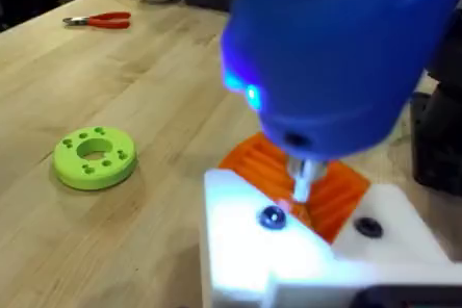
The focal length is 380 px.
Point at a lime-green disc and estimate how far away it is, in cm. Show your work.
Location: (88, 173)
Edges: (53, 158), (135, 158)
Size in pixels = 135 - 53 = 82 px
Physical size: about 8.6 cm
Distance from the camera = focal length * physical size / size in pixels = 380 * 8.6 / 82 = 39.9 cm
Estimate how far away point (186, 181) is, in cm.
40.4
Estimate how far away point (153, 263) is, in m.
0.32
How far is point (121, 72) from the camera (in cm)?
59.7
